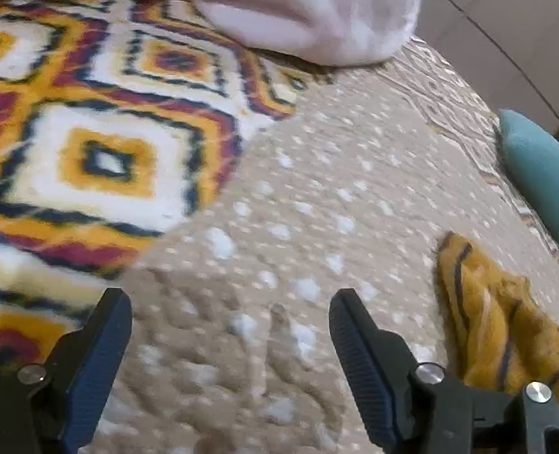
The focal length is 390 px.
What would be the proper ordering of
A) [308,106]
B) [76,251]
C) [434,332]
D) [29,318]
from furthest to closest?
[308,106] > [434,332] > [76,251] > [29,318]

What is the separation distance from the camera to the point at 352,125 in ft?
1.208

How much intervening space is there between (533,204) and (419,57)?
53.3 centimetres

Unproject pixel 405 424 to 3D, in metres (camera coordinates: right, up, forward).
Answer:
(0.026, -0.040, 0.070)

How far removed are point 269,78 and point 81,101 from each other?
19.8 centimetres

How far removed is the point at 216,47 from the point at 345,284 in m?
0.239

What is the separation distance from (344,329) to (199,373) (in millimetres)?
62

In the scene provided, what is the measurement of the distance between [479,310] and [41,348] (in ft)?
0.835

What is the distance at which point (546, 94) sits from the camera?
1.721 meters

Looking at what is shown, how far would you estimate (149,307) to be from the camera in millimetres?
141

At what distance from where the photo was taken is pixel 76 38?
219 mm

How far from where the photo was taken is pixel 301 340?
18.0 centimetres

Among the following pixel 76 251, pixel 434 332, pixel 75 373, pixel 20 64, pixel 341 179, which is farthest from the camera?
pixel 341 179

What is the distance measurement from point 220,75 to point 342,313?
24.2 cm

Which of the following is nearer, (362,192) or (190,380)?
(190,380)

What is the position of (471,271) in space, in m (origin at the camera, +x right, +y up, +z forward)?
(0.146, -0.036, 0.272)

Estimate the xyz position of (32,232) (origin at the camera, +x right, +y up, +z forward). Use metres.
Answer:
(-0.098, -0.004, 0.135)

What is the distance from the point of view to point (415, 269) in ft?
0.933

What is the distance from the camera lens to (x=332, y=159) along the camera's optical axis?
0.993 feet

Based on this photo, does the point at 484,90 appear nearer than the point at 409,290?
No

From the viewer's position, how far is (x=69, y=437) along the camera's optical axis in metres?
0.059

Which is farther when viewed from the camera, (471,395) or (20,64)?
(20,64)

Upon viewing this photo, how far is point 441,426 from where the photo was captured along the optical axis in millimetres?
64
